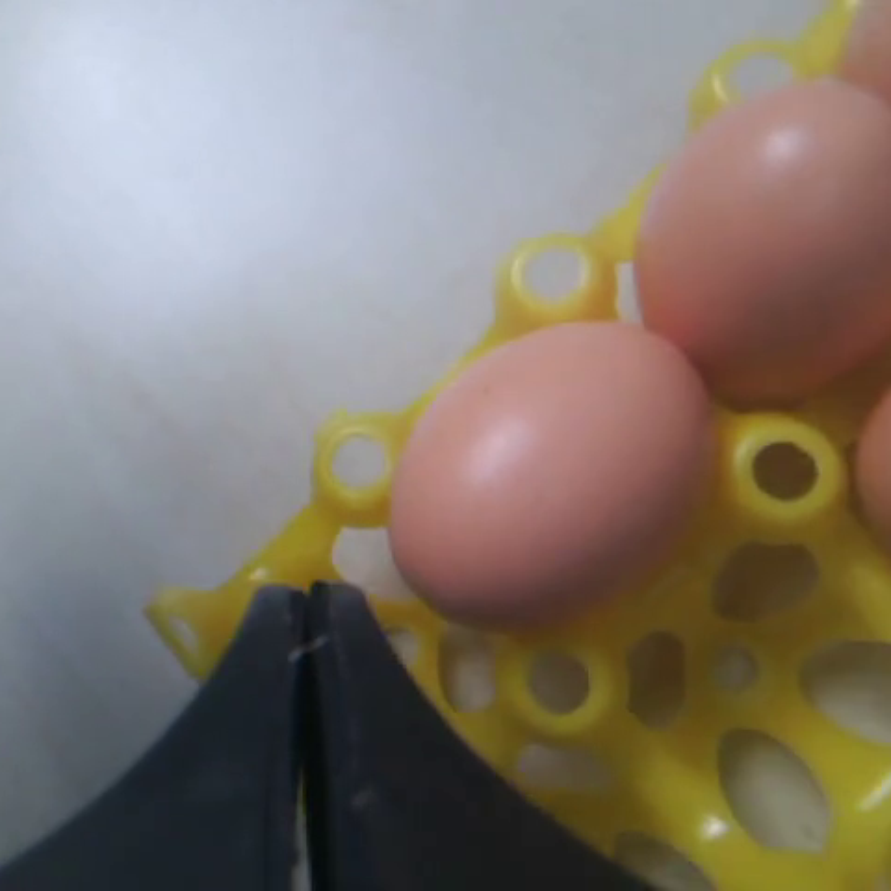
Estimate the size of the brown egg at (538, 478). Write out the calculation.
Real size ~ 5.4 cm
Opposite edges: (391, 549), (706, 398)
Size in the image = sqrt((706 - 391)**2 + (549 - 398)**2) = 349 px
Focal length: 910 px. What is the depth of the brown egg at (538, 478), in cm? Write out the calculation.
Depth = focal length * real size / size in the image = 910 * 5.4 / 349 = 14.1 cm
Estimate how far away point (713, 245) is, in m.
0.136
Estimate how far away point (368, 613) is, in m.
0.107
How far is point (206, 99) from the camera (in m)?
0.237
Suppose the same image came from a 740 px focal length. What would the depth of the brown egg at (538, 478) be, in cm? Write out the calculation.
Depth = focal length * real size / size in the image = 740 * 5.4 / 349 = 11.4 cm
